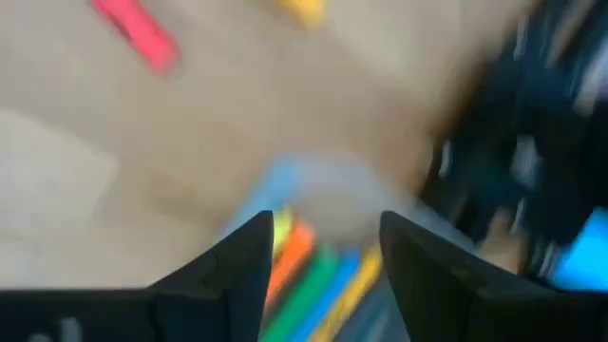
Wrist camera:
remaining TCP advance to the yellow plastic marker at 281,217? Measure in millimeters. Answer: 100 millimeters.
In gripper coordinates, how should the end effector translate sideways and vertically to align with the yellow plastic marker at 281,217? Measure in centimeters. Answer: 2.7 centimeters left / 5.2 centimeters down.
